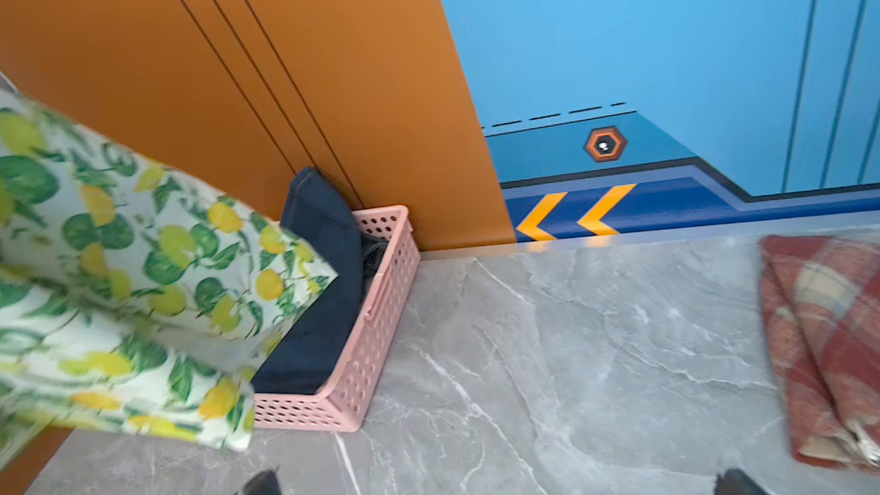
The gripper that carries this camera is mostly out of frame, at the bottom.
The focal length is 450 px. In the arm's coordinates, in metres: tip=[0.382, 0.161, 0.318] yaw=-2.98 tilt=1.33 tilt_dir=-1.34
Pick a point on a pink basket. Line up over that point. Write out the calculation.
Pink basket: at (335, 408)
Spot straight below the gripper: below the picture
Error right in the picture ≈ -0.229 m
Error up in the picture ≈ 0.186 m
Picture right, in the arm's axes = (cos(yaw), sin(yaw)) = (cos(-2.98), sin(-2.98)) = (-0.987, -0.161)
Picture up, in the arm's axes = (-sin(yaw), cos(yaw)) = (0.161, -0.987)
Move = error right · picture right + error up · picture up = -0.229 · (-0.987, -0.161) + 0.186 · (0.161, -0.987) = (0.256, -0.147) m
Target = tip + move = (0.382, 0.161) + (0.256, -0.147) = (0.638, 0.014) m
Length of the move = √(0.256² + (-0.147)²) = 0.295 m
Lined up already (within 0.02 m)? 0.295 ≥ 0.02, so no
